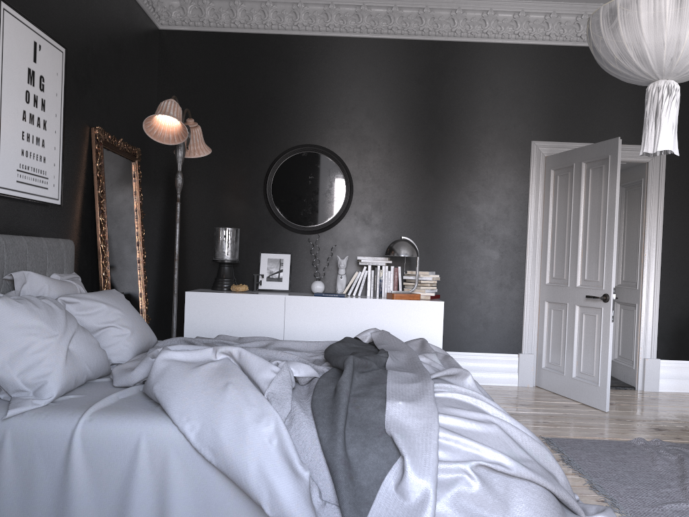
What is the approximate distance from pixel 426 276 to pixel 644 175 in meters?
2.60

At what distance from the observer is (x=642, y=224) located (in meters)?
6.24

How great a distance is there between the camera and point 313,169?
6.12m

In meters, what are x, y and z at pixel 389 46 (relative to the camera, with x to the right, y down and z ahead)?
(0.47, -2.30, 6.13)

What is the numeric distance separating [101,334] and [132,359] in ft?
0.76

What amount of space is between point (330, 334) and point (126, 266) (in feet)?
6.20

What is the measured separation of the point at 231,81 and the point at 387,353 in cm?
404

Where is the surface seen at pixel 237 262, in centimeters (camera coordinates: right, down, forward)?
(-106, -8, 596)

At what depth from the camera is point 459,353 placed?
618 cm

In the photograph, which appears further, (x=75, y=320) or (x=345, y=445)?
(x=75, y=320)

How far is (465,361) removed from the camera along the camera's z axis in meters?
6.17

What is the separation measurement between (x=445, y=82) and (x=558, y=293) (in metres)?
2.43

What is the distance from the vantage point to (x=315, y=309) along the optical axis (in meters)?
5.52

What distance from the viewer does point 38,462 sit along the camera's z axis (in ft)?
7.62

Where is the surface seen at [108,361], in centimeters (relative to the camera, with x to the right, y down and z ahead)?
(-120, 46, 302)

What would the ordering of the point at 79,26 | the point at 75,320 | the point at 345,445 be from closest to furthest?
the point at 345,445 < the point at 75,320 < the point at 79,26

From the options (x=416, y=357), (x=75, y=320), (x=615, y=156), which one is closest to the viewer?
(x=75, y=320)

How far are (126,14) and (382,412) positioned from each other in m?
4.53

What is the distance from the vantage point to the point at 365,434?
2265 mm

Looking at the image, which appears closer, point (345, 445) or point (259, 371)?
point (345, 445)

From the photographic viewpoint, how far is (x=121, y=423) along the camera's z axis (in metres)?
2.35

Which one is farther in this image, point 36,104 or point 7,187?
point 36,104

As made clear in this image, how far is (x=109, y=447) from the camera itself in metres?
2.32
